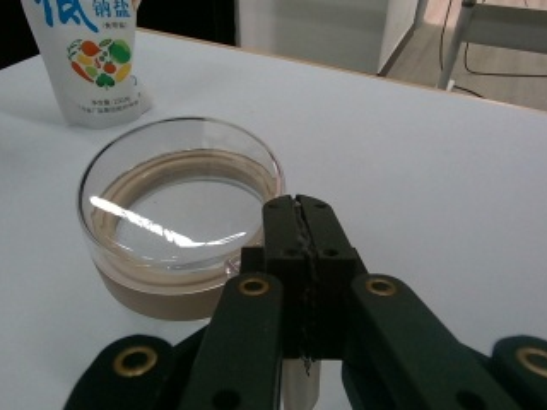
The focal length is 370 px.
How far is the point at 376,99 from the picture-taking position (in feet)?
1.287

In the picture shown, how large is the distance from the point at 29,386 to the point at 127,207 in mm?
118

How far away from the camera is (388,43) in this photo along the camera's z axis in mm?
1696

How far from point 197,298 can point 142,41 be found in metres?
0.520

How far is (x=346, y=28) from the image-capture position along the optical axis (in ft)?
5.221

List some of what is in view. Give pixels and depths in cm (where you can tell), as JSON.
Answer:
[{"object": "jar", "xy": [182, 216]}, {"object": "pouch", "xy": [88, 58], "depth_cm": 31.9}]

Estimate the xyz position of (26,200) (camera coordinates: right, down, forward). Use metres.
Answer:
(-0.197, -0.003, 0.289)

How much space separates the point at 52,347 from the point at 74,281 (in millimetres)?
44

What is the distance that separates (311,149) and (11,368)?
26.1 centimetres

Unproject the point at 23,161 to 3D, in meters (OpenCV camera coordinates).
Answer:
(-0.225, -0.039, 0.325)

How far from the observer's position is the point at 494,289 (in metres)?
0.226

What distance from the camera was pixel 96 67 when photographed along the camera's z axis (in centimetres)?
32.3

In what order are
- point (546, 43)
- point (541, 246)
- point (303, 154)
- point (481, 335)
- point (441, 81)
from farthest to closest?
point (441, 81) > point (546, 43) > point (303, 154) > point (541, 246) > point (481, 335)

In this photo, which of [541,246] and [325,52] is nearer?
[541,246]

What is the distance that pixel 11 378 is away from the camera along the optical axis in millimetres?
191

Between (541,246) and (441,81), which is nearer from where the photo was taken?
(541,246)

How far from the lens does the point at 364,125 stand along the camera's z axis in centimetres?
35.7

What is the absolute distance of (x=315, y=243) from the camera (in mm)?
87
